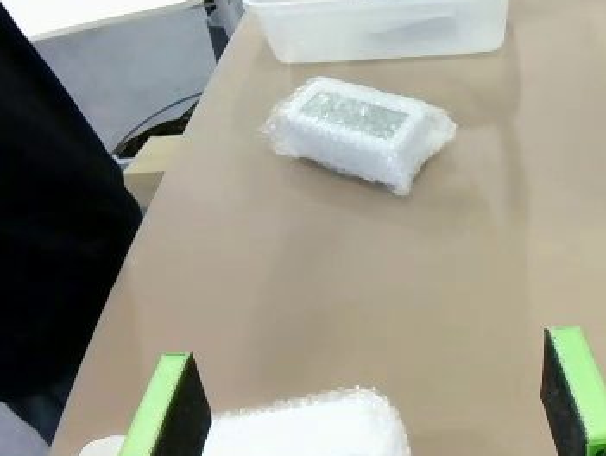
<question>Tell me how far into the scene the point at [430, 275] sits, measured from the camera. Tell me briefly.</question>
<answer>From the lens, the point at [430, 275] is about 53.0 cm away.</answer>
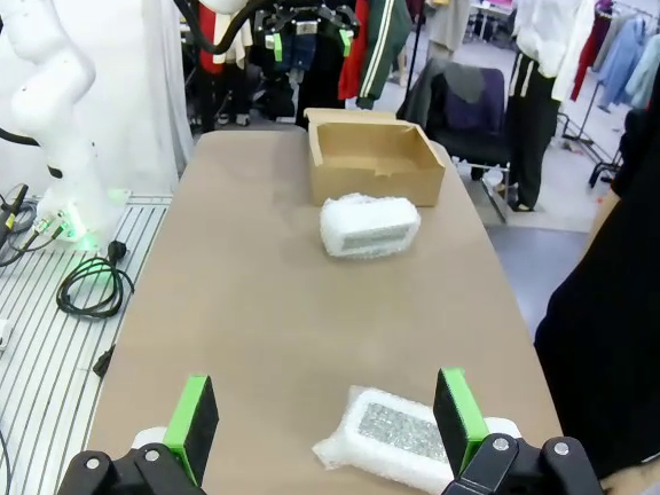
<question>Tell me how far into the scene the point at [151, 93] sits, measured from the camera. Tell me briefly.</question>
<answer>From the lens, the point at [151, 93] is about 146.6 cm away.</answer>
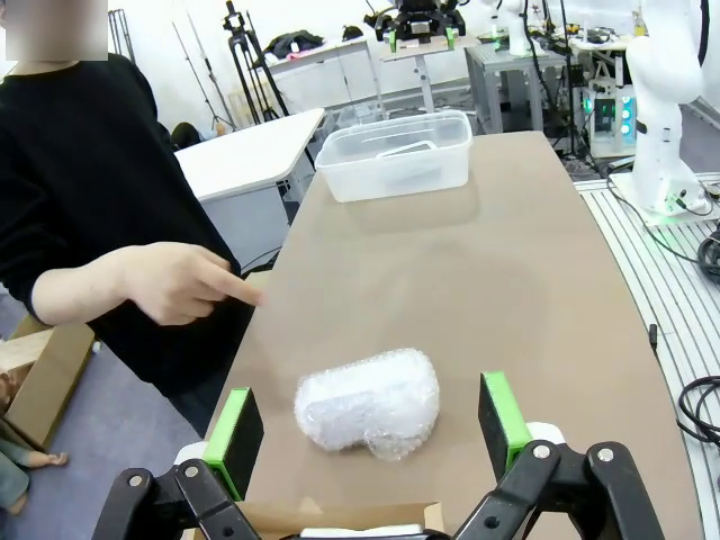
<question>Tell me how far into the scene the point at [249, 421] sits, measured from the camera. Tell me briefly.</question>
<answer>From the lens, the point at [249, 421] is about 13.3 cm away.</answer>
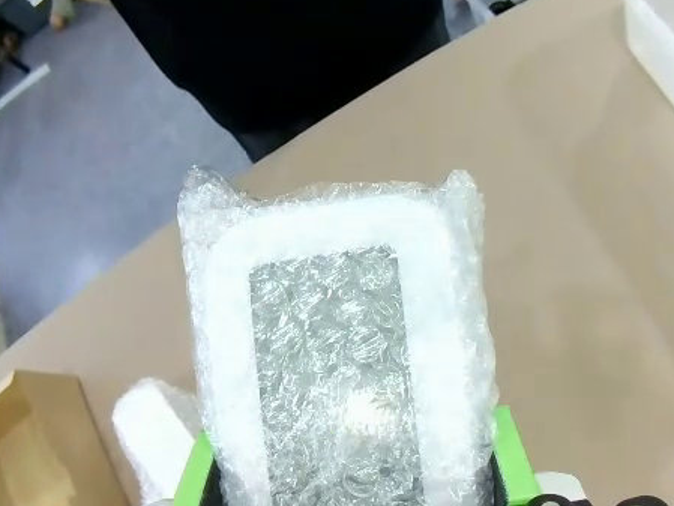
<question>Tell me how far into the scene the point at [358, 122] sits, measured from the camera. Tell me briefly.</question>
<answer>From the lens, the point at [358, 122] is about 50.0 cm away.</answer>
